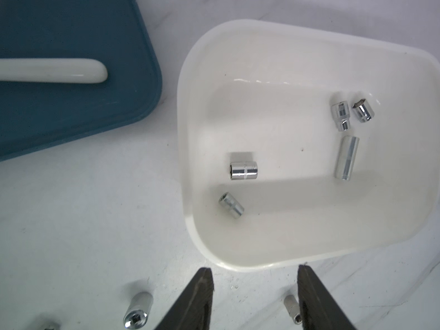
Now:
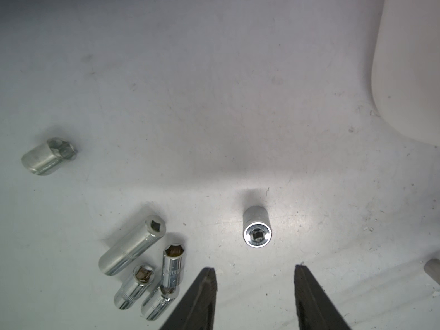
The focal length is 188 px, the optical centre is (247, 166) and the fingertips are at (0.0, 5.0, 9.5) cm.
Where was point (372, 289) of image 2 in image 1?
out of view
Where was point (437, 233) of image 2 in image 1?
[284, 277]
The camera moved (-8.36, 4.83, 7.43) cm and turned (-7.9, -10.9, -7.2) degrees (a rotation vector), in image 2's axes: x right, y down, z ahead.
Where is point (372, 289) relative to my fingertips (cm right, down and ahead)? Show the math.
Match in image 1: out of view, so can't triangulate
Estimated depth ≈ 16.9 cm
Right of the camera ≈ 11.2 cm
Down from the camera ≈ 10.4 cm
Offset = (right, down, depth) - fingertips = (11.2, 10.4, 16.9) - (0.0, 5.0, 9.5) = (11.2, 5.4, 7.4) cm
If I closed now, would that point be between the fingertips? no
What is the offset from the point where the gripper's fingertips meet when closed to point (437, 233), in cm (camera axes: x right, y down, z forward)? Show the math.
Match in image 1: (284, 277)
Lens distortion: small
Corrected for the turn = (284, 277) rotated by (7.9, 10.9, 7.2) degrees = (306, 255)
Shift in x = 306 - 437 = -131 px
Pixels from centre = 306 - 247 = 59 px
Depth = (focal length · move right - pixels from centre · move ahead) / shift = (188 · (-8.36) - 59 · 7.43) / (-131) = (-1571.68 - 438.37) / (-131) = -2010.05 / (-131) = 15.3 cm
Right of the camera ≈ 15.5 cm
Down from the camera ≈ 5.1 cm
Offset = (right, down, depth) - fingertips = (15.5, 5.1, 15.3) - (0.0, 5.0, 9.5) = (15.5, 0.1, 5.8) cm
If I closed now, would that point be between the fingertips? no
